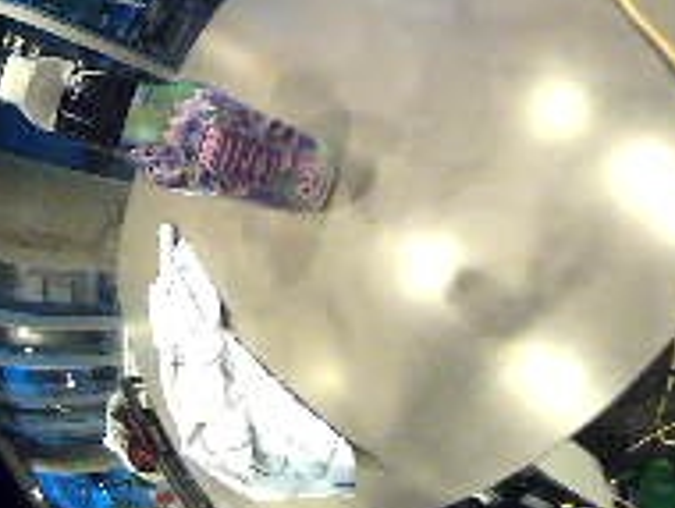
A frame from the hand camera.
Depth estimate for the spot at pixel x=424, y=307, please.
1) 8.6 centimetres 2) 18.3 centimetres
2
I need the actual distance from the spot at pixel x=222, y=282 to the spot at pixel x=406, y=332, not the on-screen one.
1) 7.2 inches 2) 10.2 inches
2
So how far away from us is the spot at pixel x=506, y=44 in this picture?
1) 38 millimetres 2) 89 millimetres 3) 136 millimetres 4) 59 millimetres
3
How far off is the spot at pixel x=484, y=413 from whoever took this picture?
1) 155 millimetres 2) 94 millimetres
1
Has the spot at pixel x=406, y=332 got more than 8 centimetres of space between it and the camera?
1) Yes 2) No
1
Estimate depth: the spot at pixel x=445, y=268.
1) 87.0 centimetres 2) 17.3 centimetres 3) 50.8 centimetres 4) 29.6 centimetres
2
